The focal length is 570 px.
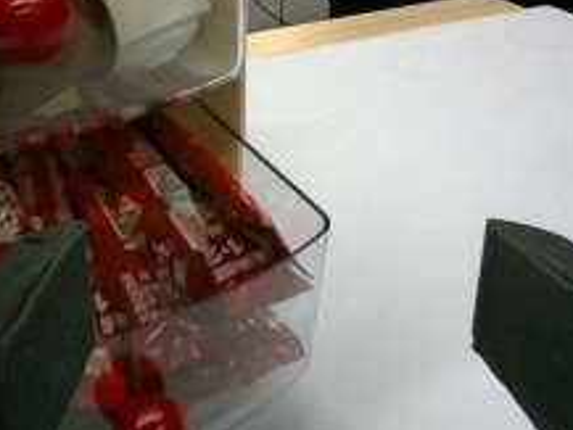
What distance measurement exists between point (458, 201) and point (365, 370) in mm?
120

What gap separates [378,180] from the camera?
306 mm

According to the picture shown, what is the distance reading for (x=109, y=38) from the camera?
134 mm

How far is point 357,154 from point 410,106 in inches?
2.78

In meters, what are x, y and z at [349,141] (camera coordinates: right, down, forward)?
(0.036, -0.043, 0.337)

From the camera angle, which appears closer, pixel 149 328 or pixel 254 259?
pixel 149 328

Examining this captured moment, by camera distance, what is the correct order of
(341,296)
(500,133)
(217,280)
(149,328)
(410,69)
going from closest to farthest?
1. (149,328)
2. (217,280)
3. (341,296)
4. (500,133)
5. (410,69)

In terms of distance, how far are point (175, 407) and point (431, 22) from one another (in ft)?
1.621

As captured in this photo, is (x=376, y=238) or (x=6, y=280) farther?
(x=376, y=238)

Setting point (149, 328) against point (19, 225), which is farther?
point (19, 225)

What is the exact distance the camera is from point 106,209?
0.173 m

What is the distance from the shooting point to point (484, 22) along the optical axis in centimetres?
49.2

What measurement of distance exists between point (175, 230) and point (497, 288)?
0.095 m

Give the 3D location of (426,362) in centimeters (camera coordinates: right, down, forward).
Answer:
(5.1, 5.5, 21.7)

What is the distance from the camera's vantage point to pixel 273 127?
343 millimetres

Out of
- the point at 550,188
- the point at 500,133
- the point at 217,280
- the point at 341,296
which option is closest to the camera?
the point at 217,280

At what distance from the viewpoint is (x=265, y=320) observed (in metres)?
0.151

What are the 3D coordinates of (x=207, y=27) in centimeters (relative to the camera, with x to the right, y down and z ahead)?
(-2.2, -5.2, 15.7)

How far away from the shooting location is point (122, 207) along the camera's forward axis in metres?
0.173

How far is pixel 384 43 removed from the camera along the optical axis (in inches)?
17.82

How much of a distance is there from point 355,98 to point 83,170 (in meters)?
0.231

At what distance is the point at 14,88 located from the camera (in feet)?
0.403

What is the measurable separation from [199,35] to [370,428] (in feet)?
0.451
